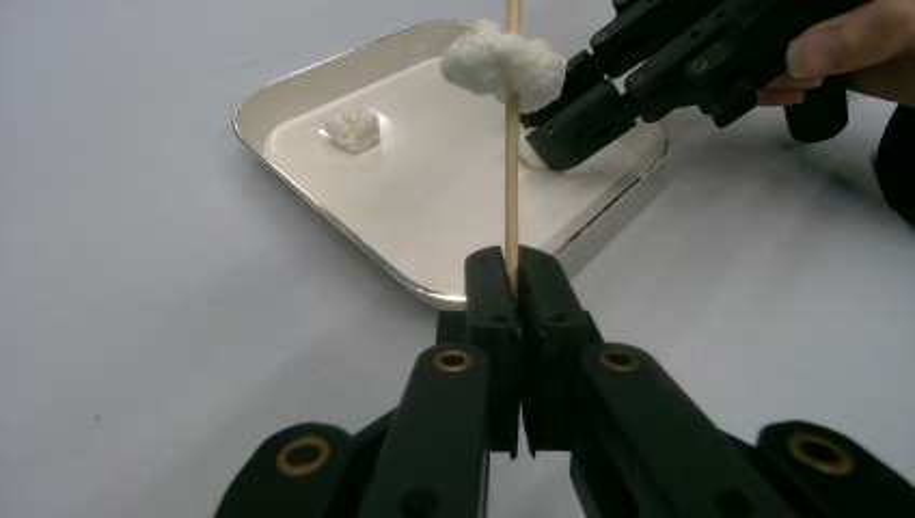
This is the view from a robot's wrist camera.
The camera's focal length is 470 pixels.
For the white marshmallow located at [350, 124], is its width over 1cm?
Yes.
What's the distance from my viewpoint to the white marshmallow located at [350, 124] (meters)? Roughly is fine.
0.20m.
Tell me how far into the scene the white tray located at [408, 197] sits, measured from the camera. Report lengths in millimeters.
194mm.
